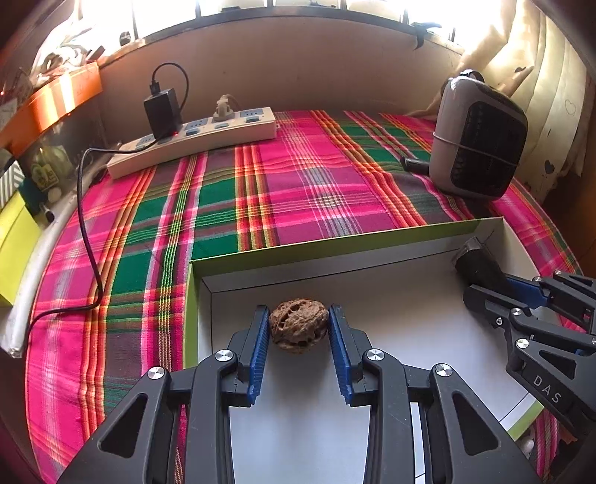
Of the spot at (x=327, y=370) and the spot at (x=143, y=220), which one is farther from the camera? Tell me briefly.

Farther: the spot at (x=143, y=220)

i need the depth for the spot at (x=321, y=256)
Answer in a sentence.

The camera is 130 mm from the spot at (x=321, y=256).

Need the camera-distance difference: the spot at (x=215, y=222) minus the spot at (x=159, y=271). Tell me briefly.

Around 28 mm, I think.

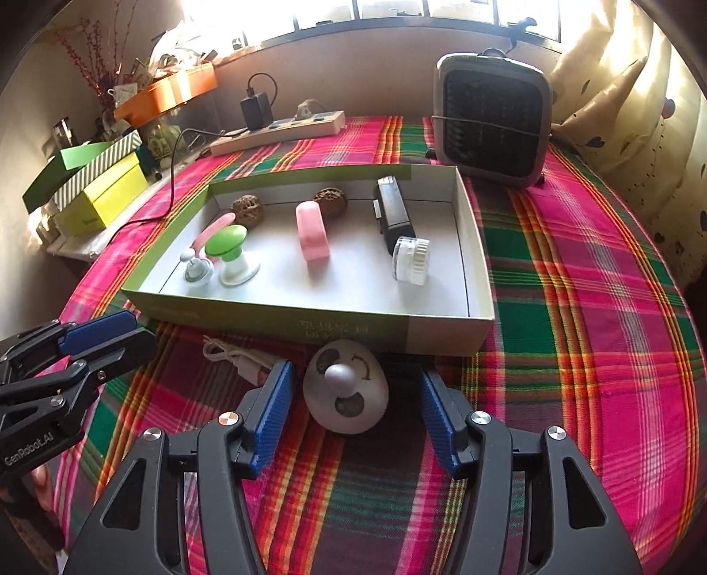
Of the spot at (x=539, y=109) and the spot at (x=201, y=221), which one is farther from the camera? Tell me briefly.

Farther: the spot at (x=201, y=221)

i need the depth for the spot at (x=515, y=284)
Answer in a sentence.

The camera is 155 mm from the spot at (x=515, y=284).

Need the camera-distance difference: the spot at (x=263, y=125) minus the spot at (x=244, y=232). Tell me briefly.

Around 223 mm, I think.

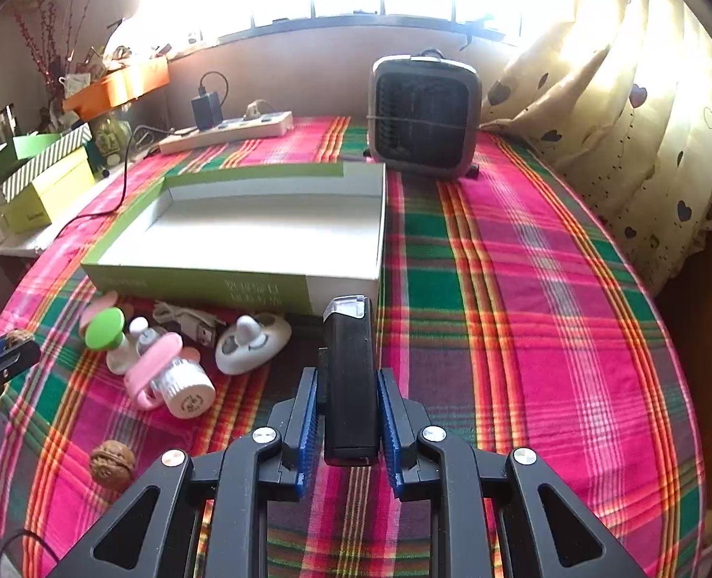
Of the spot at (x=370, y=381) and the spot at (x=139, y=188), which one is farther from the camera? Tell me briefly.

Farther: the spot at (x=139, y=188)

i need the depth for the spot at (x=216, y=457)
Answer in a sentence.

The camera is 66 mm from the spot at (x=216, y=457).

